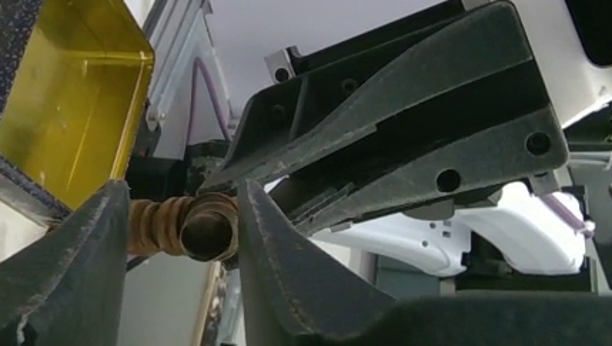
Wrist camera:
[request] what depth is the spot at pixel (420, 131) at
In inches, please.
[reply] ~9.0 in
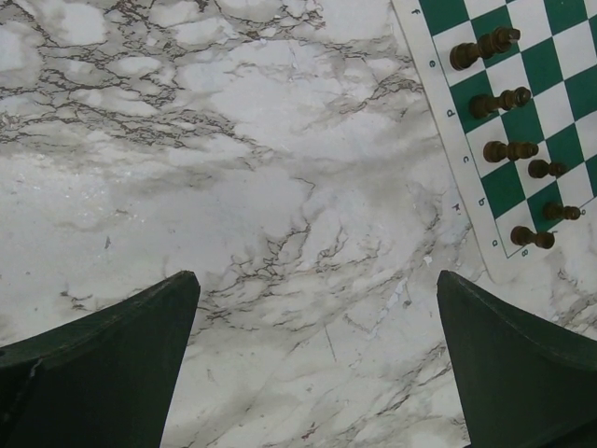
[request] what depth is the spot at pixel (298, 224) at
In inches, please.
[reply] ~10.6 in
